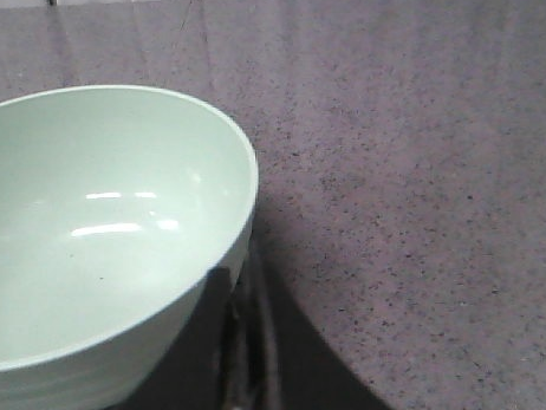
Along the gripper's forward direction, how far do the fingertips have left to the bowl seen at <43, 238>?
Approximately 0.219 m.
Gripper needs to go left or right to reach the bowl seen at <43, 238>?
Left.
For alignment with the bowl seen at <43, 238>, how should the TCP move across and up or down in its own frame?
Left by 0.121 m / down by 0.106 m.
